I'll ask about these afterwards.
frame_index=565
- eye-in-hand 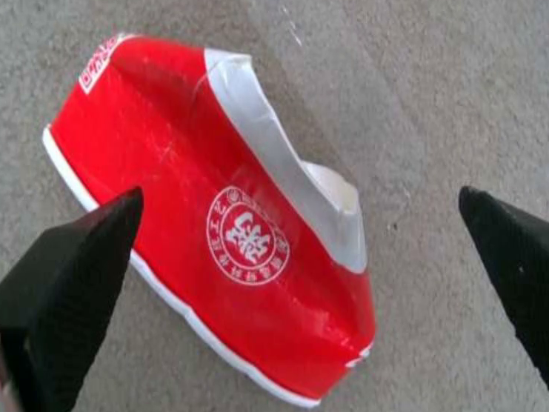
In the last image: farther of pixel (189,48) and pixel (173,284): pixel (173,284)
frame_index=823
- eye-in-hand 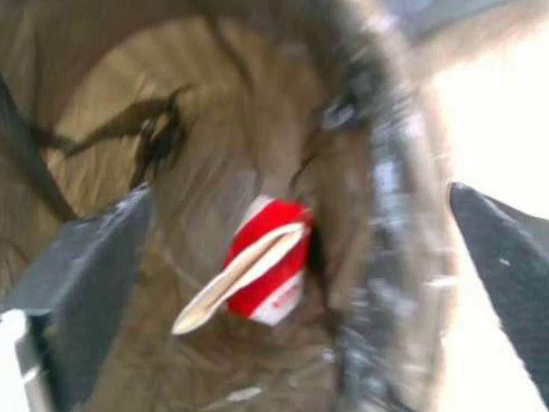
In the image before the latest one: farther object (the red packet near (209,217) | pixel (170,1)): pixel (170,1)
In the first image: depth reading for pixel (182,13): 0.20 m
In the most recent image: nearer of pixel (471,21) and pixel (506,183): pixel (506,183)
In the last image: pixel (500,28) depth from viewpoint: 0.65 m
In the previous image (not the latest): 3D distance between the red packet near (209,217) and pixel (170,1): 0.10 m
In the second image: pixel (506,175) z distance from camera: 0.54 m
